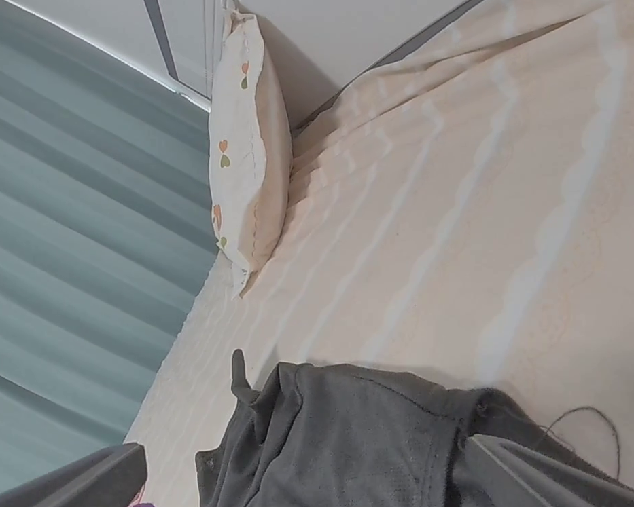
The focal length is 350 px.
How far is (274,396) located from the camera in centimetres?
23.6

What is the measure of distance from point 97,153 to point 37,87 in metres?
0.419

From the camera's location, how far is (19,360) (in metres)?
1.267

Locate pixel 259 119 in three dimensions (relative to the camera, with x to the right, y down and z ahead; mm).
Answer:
(-82, -196, 496)

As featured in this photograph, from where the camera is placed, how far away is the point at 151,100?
134.6cm

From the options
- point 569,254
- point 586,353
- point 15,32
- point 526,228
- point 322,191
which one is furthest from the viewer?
point 15,32

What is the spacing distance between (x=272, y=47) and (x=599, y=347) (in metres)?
0.598

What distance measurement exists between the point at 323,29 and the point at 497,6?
0.251 meters

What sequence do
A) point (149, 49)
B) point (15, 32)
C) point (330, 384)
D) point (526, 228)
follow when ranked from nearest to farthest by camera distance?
point (526, 228), point (330, 384), point (149, 49), point (15, 32)

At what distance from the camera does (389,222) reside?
0.278 m

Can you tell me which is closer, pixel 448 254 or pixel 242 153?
pixel 448 254

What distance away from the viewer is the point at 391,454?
0.439 feet

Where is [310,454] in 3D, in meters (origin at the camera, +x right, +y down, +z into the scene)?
(-0.003, 0.109, 0.174)

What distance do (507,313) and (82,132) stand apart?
1.636 metres

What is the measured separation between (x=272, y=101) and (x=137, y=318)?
1271 millimetres

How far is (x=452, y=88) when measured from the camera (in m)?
0.273

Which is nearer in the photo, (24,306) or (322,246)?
(322,246)

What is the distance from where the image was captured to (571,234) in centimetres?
13.0

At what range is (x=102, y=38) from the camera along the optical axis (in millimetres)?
1032

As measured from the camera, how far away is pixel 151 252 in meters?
1.418

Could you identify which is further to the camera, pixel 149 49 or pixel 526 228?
pixel 149 49

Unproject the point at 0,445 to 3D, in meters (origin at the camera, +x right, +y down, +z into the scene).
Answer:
(-1.597, 0.961, 1.224)

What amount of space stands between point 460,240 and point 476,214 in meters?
0.018
